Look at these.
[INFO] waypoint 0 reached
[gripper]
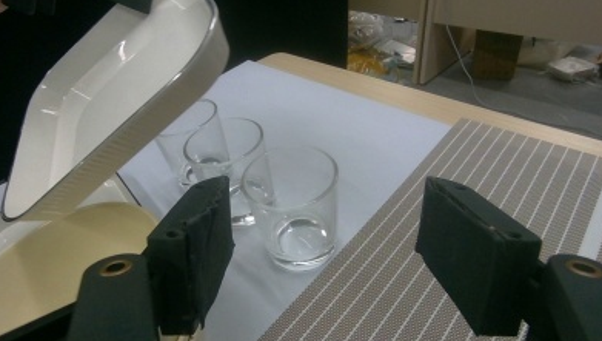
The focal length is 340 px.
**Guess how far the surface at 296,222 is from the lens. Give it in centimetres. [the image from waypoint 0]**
23.9

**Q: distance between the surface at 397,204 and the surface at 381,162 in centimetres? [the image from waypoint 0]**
6.6

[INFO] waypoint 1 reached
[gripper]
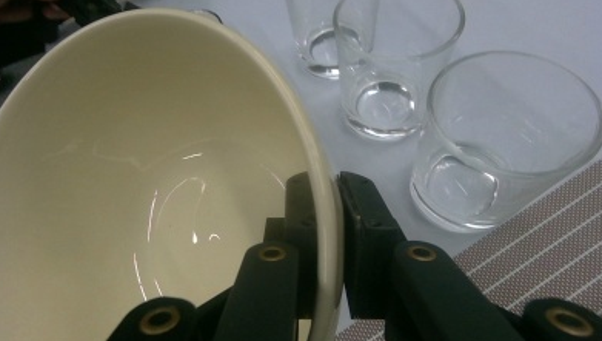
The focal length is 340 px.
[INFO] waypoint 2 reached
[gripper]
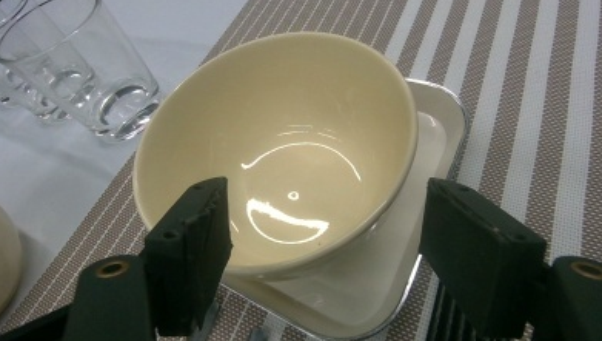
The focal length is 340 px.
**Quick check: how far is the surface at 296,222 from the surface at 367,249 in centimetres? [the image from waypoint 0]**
8.8

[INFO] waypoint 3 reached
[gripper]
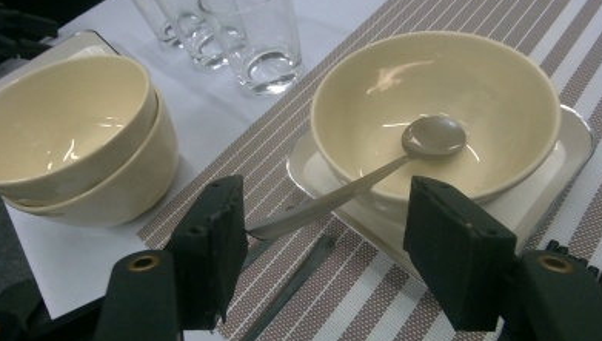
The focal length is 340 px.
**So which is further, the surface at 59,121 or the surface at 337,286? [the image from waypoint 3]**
surface at 59,121

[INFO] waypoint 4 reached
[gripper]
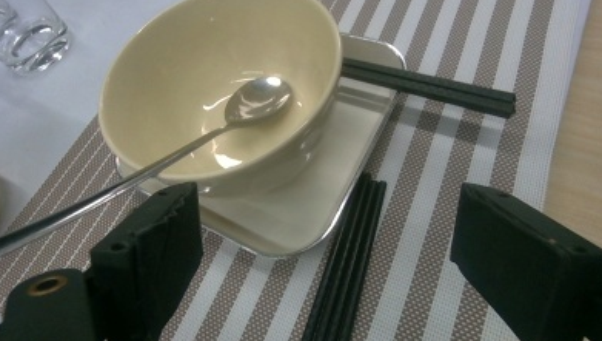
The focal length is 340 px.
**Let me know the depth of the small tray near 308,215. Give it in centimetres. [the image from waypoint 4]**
18.7

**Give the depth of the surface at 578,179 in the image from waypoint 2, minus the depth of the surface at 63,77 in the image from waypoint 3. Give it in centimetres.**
-8.1

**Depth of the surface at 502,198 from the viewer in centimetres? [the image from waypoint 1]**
15.9

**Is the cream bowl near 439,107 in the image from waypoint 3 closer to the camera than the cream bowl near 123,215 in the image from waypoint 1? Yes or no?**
no

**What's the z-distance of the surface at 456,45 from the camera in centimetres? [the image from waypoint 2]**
23.5

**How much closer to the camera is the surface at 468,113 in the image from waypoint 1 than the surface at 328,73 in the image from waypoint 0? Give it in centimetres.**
38.6

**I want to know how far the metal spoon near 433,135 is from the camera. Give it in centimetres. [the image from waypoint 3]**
21.5

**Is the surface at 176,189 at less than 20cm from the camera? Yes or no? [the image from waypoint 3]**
no

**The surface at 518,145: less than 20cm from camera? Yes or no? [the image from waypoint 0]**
no

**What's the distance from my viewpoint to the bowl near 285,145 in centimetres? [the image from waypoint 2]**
20.0

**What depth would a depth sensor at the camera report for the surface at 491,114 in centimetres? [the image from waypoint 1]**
20.6

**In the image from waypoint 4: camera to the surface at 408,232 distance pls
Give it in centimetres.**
17.5

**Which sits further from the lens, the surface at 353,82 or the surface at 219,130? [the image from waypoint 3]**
surface at 219,130

